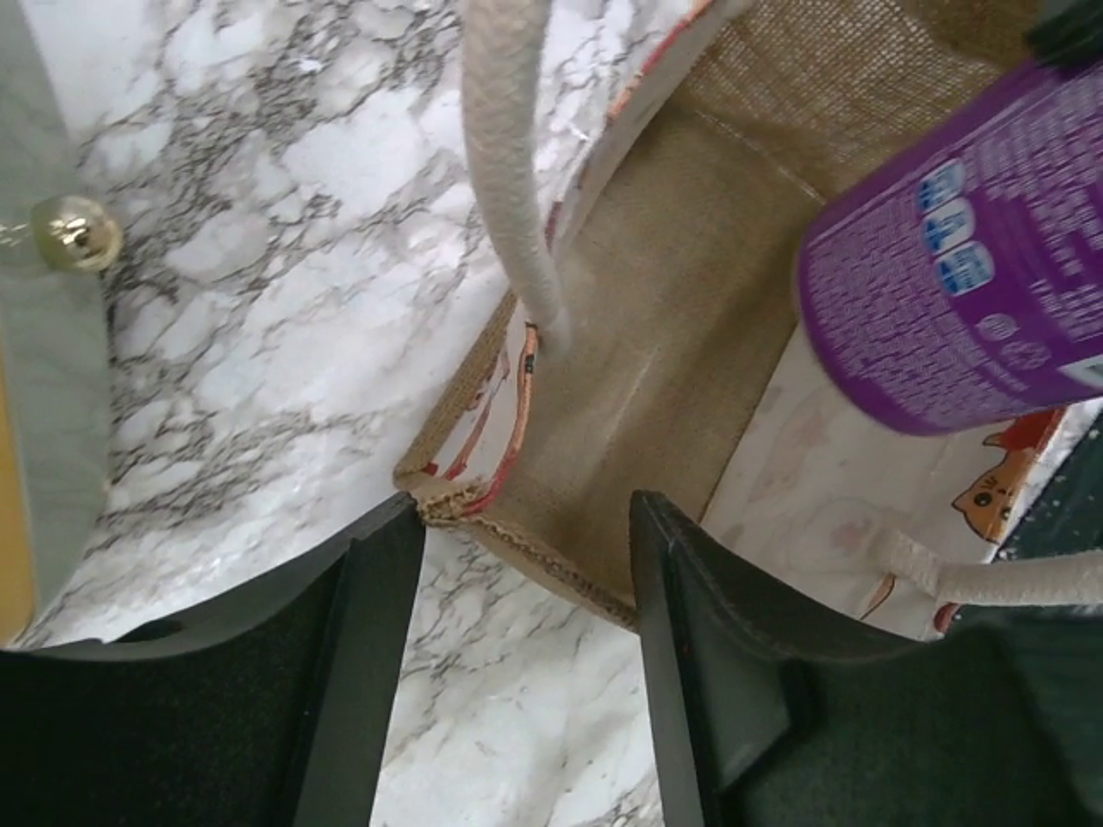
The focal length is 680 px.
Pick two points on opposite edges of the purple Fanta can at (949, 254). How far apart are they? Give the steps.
True size ≈ 6.3 cm
Opposite edges: (949, 121), (949, 431)
Apparent size = 431 - 121 = 310 px
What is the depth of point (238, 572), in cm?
26.3
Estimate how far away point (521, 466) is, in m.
0.287
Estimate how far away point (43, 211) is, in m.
0.192
